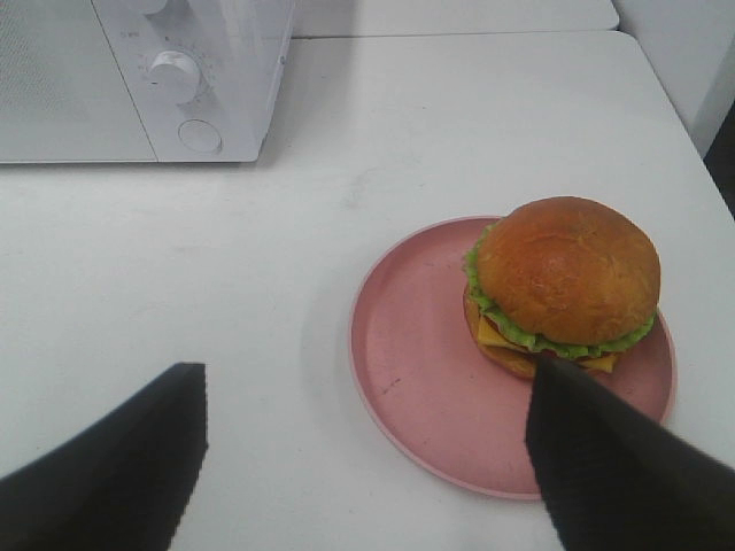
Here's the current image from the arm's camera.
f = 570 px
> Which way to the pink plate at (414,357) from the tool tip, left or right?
Right
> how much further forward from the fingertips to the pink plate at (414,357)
About 9.5 in
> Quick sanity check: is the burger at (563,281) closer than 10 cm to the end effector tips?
No
